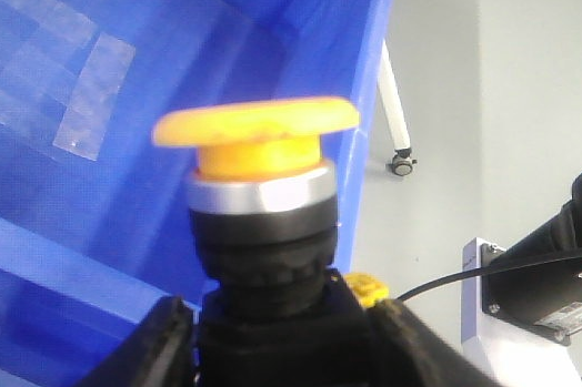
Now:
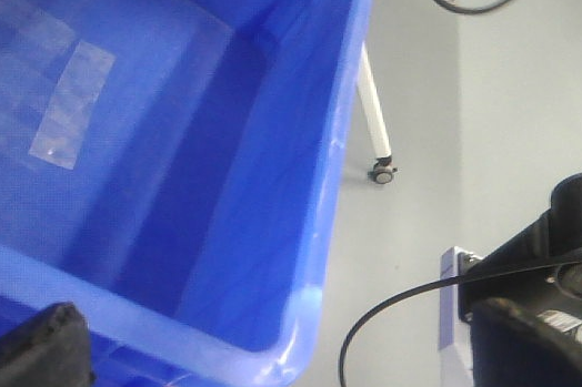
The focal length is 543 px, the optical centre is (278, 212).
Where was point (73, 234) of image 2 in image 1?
[97, 225]
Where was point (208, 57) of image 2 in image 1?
[227, 48]
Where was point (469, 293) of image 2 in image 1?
[492, 285]
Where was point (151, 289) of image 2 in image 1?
[174, 280]
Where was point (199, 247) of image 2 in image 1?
hidden
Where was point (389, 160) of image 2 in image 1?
[408, 152]
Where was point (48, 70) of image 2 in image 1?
[70, 62]
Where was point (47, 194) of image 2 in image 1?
[71, 185]
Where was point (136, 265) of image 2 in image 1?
[158, 255]
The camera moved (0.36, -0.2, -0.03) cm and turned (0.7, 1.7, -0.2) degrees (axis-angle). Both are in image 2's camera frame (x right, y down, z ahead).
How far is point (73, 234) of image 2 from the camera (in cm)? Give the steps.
Match in image 1: (97, 225)
Lens distortion: small
Without the rotation = (97, 225) rotated by (-0.7, -1.7, 0.2) degrees = (79, 231)
Disparity in x = 79 - 73 = 6 px, too small to triangulate
Estimated depth ≈ 36.2 cm
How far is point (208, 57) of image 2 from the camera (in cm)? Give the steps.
Match in image 1: (227, 48)
Lens distortion: small
Without the rotation = (227, 48) rotated by (-0.7, -1.7, 0.2) degrees = (211, 54)
Disparity in x = 211 - 208 = 3 px, too small to triangulate
Estimated depth ≈ 51.7 cm
